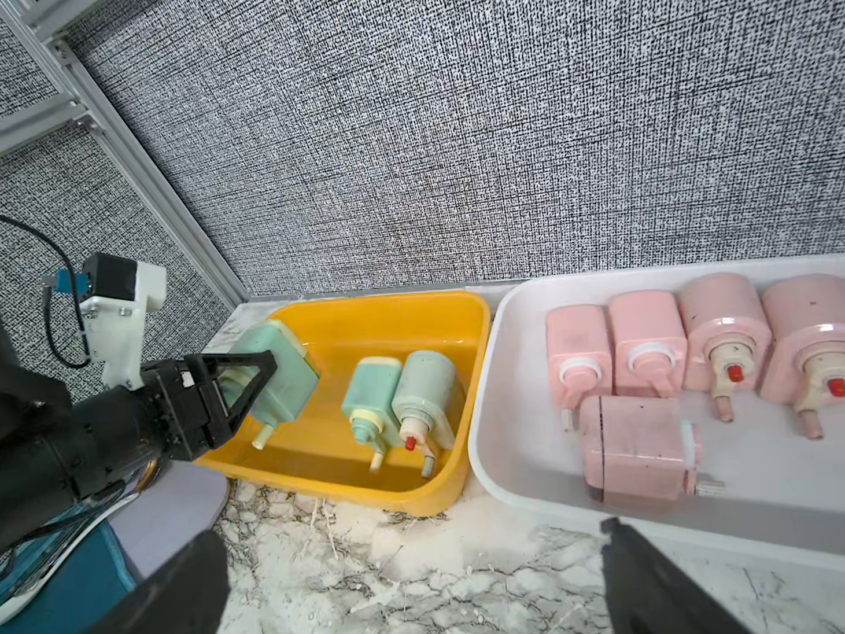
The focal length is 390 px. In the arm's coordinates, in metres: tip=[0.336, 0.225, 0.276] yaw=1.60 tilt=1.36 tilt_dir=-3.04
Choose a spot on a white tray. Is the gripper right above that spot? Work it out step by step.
White tray: at (535, 501)
Where the gripper would land: below the picture
Offset right in the picture ≈ 0.026 m
Offset up in the picture ≈ 0.104 m
Picture right, in the arm's axes = (cos(yaw), sin(yaw)) = (cos(1.60), sin(1.60)) = (-0.029, 1.000)
Picture up, in the arm's axes = (-sin(yaw), cos(yaw)) = (-1.000, -0.029)
Move = offset right * picture right + offset up * picture up = 0.026 * (-0.029, 1.000) + 0.104 * (-1.000, -0.029) = (-0.105, 0.023) m
Goal = tip + move = (0.336, 0.225) + (-0.105, 0.023) = (0.231, 0.248) m
Distance to move = sqrt((-0.105)^2 + 0.023^2) = 0.107 m
Lined up (within 0.02 m)? 0.107 >= 0.02, so no
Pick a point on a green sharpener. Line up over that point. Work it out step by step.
Green sharpener: at (287, 370)
Where the gripper would land: below the picture
Offset right in the picture ≈ -0.161 m
Offset up in the picture ≈ 0.212 m
Picture right, in the arm's axes = (cos(yaw), sin(yaw)) = (cos(1.60), sin(1.60)) = (-0.029, 1.000)
Picture up, in the arm's axes = (-sin(yaw), cos(yaw)) = (-1.000, -0.029)
Move = offset right * picture right + offset up * picture up = -0.161 * (-0.029, 1.000) + 0.212 * (-1.000, -0.029) = (-0.207, -0.167) m
Goal = tip + move = (0.336, 0.225) + (-0.207, -0.167) = (0.129, 0.058) m
Distance to move = sqrt((-0.207)^2 + (-0.167)^2) = 0.266 m
Lined up before the move (within 0.02 m)? 0.266 >= 0.02, so no
